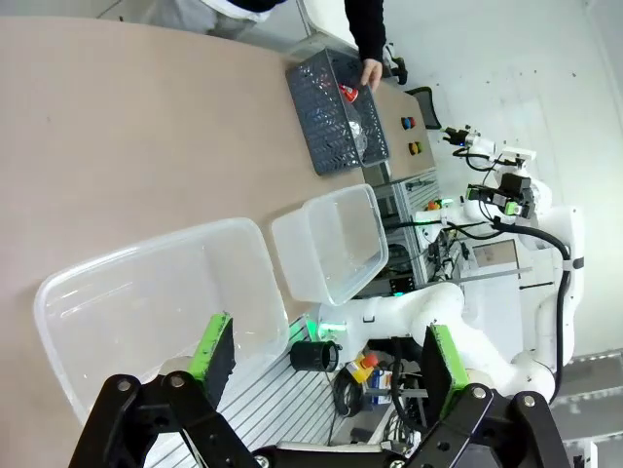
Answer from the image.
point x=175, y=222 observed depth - 51 centimetres
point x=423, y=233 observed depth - 203 centimetres
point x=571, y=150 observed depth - 255 centimetres
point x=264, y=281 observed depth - 54 centimetres
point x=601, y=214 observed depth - 251 centimetres
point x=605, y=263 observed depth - 257 centimetres
